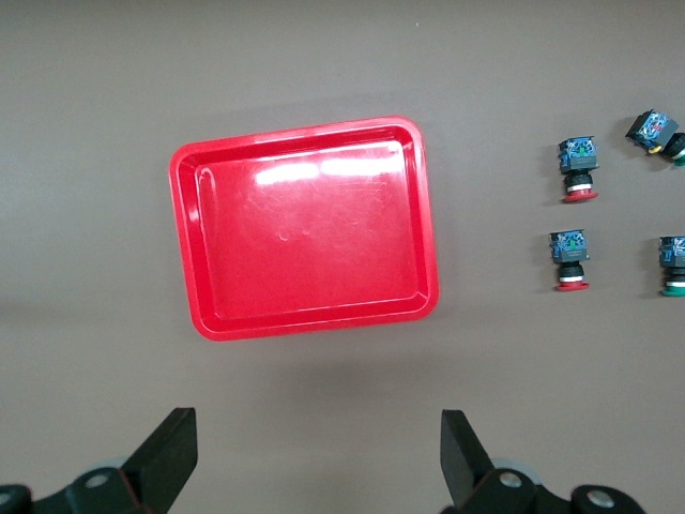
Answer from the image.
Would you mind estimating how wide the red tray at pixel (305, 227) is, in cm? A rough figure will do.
33

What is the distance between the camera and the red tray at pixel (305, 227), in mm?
567

